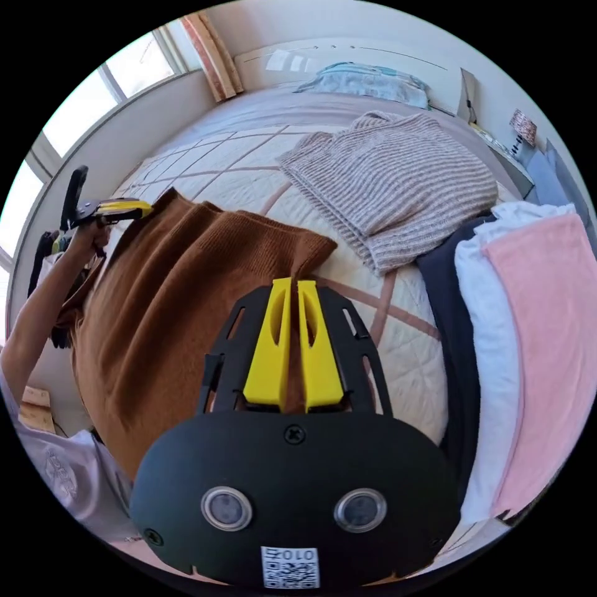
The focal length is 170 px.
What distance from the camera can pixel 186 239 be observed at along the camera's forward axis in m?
0.214

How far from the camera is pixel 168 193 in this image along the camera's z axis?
0.277 m

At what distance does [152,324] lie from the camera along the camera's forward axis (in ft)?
0.578

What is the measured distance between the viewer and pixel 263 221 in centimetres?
20.2

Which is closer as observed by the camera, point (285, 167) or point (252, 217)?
point (252, 217)

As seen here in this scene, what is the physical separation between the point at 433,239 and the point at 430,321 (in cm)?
9.0

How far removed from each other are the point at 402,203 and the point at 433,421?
0.244m

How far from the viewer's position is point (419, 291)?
0.553ft

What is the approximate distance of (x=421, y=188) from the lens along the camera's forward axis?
0.148 meters

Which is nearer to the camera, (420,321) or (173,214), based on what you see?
(420,321)

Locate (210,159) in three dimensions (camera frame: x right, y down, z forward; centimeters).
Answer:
(-24.3, -39.5, 34.0)

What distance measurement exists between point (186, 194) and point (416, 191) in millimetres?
431

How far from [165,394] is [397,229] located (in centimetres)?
34.3

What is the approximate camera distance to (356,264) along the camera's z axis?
7.41 inches

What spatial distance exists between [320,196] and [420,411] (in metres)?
0.292

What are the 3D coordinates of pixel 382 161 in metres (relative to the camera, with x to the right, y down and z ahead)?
(0.114, -0.196, 0.175)

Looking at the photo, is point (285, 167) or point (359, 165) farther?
point (285, 167)

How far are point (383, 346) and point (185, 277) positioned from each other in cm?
23.4

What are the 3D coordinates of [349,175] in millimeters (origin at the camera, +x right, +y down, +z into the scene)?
(70, -181, 200)

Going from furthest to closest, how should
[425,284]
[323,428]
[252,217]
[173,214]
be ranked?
[173,214] → [252,217] → [425,284] → [323,428]

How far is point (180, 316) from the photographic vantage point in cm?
19.1

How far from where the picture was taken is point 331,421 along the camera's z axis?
0.157 feet

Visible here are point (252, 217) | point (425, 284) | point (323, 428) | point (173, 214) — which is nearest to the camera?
point (323, 428)
